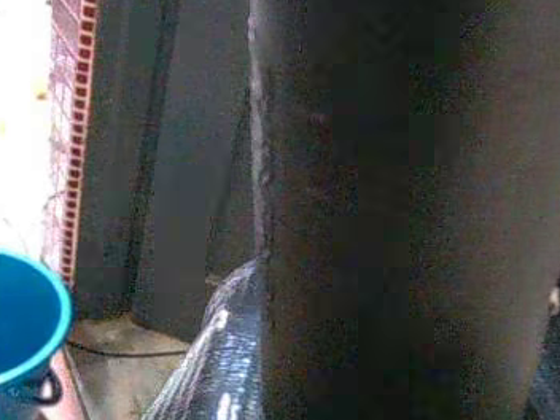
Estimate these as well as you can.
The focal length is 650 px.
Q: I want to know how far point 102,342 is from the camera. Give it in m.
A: 1.162 metres
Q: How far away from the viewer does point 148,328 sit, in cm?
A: 120.8 centimetres
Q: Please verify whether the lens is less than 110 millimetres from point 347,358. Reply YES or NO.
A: YES
